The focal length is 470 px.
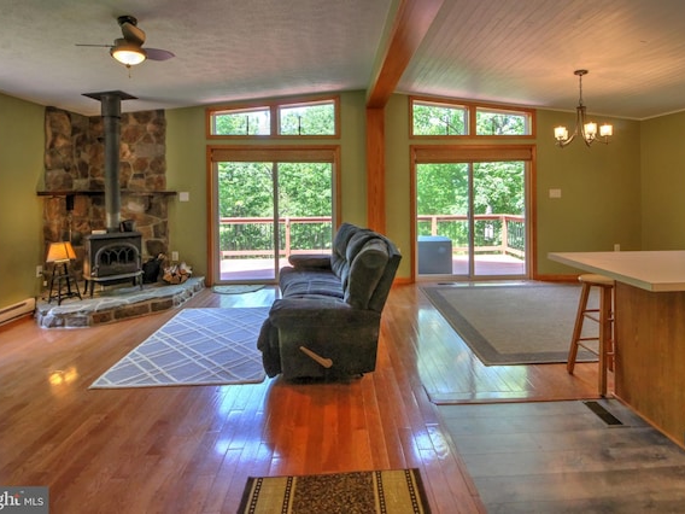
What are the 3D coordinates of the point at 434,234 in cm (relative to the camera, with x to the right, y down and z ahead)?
(141, -34, 717)

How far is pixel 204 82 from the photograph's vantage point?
5.44 m

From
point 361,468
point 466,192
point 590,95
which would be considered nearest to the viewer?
point 361,468

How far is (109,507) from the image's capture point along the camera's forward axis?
1841 mm

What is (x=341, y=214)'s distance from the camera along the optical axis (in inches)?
270

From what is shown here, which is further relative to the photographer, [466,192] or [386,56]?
[466,192]

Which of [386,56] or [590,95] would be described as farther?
[590,95]

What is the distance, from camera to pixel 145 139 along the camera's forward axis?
6.57m

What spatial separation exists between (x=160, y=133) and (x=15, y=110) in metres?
1.81

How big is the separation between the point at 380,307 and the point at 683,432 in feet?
5.50

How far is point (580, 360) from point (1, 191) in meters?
5.58

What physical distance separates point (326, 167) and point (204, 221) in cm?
192

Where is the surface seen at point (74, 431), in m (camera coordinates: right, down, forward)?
(-1.39, 0.90, 2.48)

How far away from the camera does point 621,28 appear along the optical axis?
3.80 metres

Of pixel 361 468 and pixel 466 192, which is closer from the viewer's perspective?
pixel 361 468

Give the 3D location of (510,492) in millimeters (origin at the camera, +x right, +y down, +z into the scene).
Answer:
(678, 949, 1888)

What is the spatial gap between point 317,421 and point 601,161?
647 cm

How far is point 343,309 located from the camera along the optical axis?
2.98 m

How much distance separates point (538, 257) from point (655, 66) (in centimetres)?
313

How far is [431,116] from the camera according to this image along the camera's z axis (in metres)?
6.99

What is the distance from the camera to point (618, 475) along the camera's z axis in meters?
1.97

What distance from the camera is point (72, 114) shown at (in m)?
5.96

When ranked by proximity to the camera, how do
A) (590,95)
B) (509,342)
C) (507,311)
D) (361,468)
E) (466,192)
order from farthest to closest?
1. (466,192)
2. (590,95)
3. (507,311)
4. (509,342)
5. (361,468)
